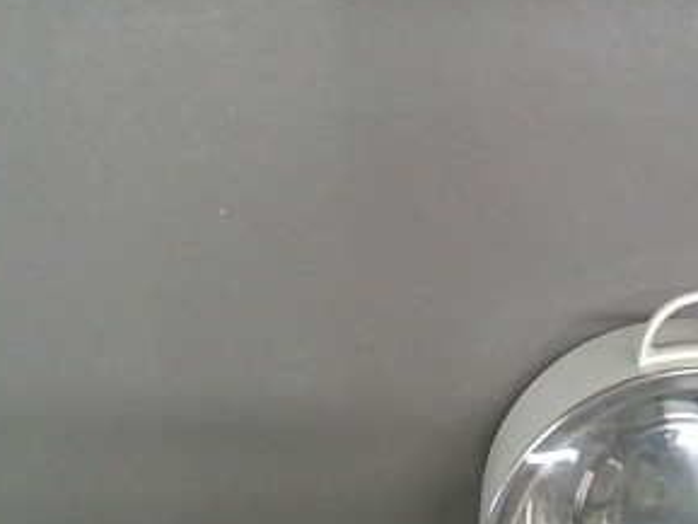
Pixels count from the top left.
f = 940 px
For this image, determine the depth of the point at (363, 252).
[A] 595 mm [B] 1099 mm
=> [A]
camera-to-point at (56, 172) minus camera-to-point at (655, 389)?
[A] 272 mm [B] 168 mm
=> [B]
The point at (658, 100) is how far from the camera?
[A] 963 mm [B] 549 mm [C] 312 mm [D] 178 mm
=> [B]
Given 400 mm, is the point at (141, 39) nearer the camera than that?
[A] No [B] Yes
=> [A]
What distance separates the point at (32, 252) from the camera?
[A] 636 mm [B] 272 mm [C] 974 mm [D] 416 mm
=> [A]
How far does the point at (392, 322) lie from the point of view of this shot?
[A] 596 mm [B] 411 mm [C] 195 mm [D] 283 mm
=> [A]
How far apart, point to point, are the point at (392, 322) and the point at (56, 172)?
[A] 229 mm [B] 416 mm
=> [A]
